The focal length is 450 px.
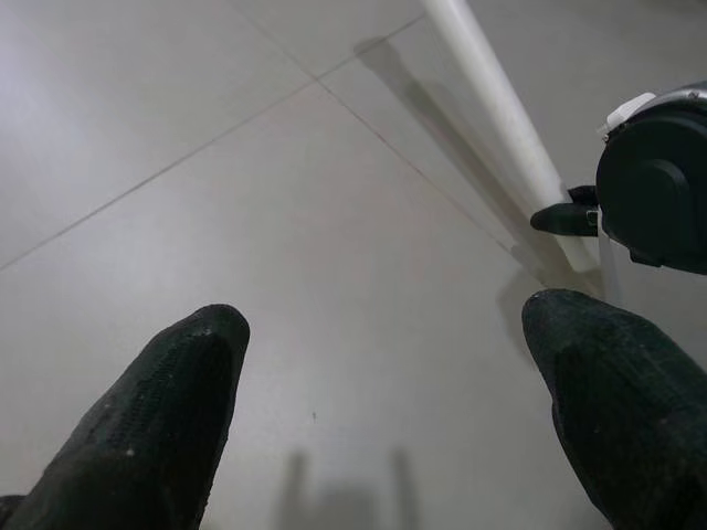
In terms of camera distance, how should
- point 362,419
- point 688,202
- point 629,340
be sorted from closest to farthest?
point 629,340 < point 688,202 < point 362,419

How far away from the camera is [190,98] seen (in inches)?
22.43

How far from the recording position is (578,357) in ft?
0.248

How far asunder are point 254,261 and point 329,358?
0.135 m

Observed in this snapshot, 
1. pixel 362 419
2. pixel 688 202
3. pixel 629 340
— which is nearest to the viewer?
pixel 629 340

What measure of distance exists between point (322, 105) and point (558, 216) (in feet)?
1.073

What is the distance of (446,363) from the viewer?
1.518 feet

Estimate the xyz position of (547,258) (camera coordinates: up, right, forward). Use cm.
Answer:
(0.9, 21.7, 51.6)

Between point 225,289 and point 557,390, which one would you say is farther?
point 225,289

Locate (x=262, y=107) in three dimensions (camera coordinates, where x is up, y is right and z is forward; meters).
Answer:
(0.201, -0.120, 0.571)

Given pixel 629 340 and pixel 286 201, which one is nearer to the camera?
pixel 629 340

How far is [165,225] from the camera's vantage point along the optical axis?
505mm

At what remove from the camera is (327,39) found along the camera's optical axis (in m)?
0.622

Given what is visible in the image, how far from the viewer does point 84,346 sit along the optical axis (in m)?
0.445

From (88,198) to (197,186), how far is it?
121 millimetres

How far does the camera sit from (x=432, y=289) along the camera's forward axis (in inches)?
19.41

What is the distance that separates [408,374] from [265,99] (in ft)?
1.258

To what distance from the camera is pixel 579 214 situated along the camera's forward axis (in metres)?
0.393

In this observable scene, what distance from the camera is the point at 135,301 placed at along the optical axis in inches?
18.47

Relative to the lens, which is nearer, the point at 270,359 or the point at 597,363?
the point at 597,363

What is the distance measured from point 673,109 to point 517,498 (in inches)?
13.71

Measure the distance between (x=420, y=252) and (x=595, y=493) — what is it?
0.442m

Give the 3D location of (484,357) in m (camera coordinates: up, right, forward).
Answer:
(-0.094, 0.132, 0.468)
